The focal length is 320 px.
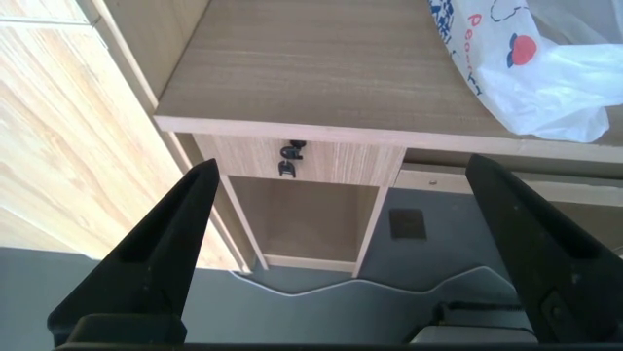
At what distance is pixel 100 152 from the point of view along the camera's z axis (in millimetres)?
497

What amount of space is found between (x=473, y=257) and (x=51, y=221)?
1.158 metres

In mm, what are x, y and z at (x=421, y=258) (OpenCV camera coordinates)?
(355, 243, 1036)

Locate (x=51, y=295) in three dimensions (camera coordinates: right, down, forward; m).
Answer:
(-0.771, 0.340, 0.989)

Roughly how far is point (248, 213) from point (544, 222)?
671 mm

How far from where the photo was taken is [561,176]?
47.0 centimetres

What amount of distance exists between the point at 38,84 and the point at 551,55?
54.6 cm

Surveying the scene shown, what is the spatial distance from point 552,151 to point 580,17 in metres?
0.209

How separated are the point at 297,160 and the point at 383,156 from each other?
12.1cm

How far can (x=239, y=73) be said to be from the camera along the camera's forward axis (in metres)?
0.447

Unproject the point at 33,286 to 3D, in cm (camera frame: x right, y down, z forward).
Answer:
(-83.8, 31.6, 100.7)

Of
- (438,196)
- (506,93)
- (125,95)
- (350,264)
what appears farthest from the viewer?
(438,196)

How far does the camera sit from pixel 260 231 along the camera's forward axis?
2.822ft

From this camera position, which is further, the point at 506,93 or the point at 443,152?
the point at 443,152

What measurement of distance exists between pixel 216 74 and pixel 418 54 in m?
0.285

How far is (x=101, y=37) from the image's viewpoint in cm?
33.0

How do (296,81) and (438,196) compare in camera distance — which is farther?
(438,196)

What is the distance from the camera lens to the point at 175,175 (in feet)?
1.737

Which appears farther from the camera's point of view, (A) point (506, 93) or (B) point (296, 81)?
(B) point (296, 81)

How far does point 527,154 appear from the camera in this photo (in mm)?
393

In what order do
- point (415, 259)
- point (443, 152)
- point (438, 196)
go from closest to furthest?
point (443, 152), point (415, 259), point (438, 196)

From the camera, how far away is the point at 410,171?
0.479 metres

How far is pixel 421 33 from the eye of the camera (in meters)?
0.497
